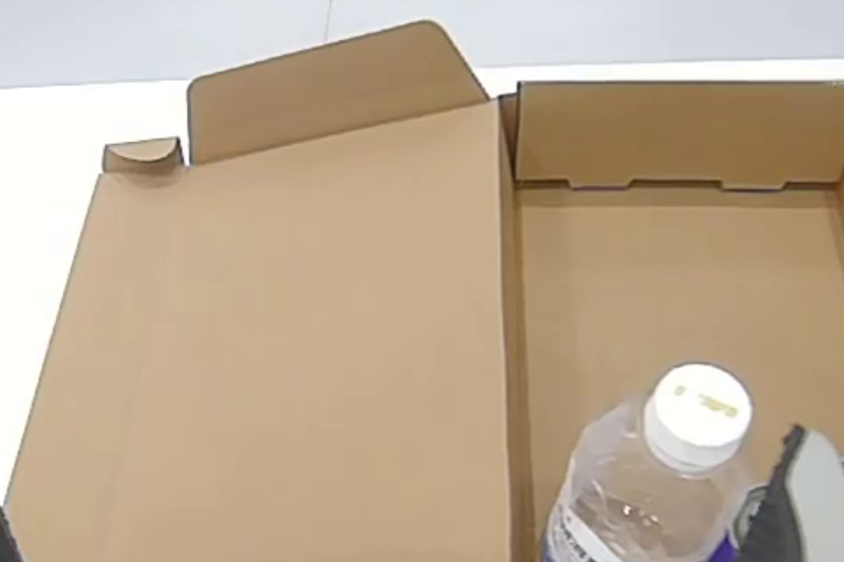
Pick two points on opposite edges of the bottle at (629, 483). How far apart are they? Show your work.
Actual span ≈ 6.0 cm
Endpoints: (575, 452), (720, 536)
Apparent span = √((720 − 575)² + (536 − 452)²) = 168 px
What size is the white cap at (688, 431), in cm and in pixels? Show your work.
Actual span ≈ 3.5 cm
Endpoints: (670, 466), (723, 370)
Apparent span = √((723 − 670)² + (466 − 370)²) = 110 px
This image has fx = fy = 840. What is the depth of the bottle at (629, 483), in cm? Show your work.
Distance from the camera = focal length × actual span / apparent span = 840 × 6.0 / 168 = 30.0 cm
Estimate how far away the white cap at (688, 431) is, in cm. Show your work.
Distance from the camera = focal length × actual span / apparent span = 840 × 3.5 / 110 = 26.7 cm
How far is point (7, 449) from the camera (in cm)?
47.5
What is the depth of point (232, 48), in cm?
184.1
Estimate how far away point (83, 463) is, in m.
0.452
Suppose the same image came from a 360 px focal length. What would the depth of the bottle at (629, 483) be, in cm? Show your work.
Distance from the camera = focal length × actual span / apparent span = 360 × 6.0 / 168 = 12.9 cm
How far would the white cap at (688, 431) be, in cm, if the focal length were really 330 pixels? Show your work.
Distance from the camera = focal length × actual span / apparent span = 330 × 3.5 / 110 = 10.5 cm
